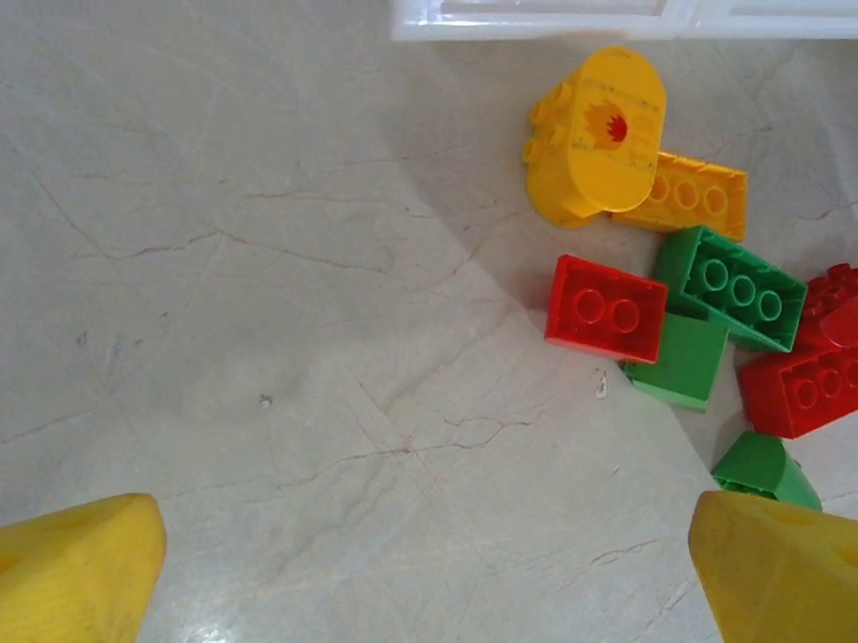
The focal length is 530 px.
[request] Suppose the photo is turned upside down. Does the loose red brick at pixel (606, 307) end up nearer the top than the orange brick at pixel (687, 194)?
A) yes B) no
[reply] A
[request] Starting a slow downward pan at the top of the picture, which would a viewer see before the other: the rounded yellow block at pixel (598, 135) or the loose green brick at pixel (724, 283)?
A) the loose green brick B) the rounded yellow block
[reply] B
[request] With columns numbered from the left edge, is the column shift that would bring the orange brick at pixel (687, 194) to the centre negative or positive?
A) positive B) negative
[reply] B
[request] To slide the loose green brick at pixel (724, 283) toward the centre of the photo, which side of it should you push on, left or right?
A) right B) left
[reply] A
[request] Suppose I mirror this picture across its vertical axis. Would the loose red brick at pixel (606, 307) then appear on the left or right?
A) left B) right
[reply] A
